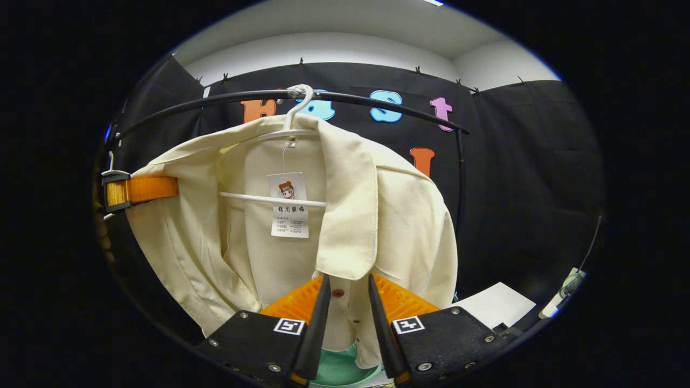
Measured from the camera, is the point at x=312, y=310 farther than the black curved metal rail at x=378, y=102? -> No.
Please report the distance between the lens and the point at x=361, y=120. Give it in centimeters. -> 86.0 centimeters or so.
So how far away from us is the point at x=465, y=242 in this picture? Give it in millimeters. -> Around 952 millimeters.
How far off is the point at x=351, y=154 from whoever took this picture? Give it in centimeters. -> Approximately 16.2 centimeters.
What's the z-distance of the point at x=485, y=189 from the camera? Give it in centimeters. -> Roughly 93.5 centimeters.
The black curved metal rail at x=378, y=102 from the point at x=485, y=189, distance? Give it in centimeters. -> I get 117.0 centimeters.
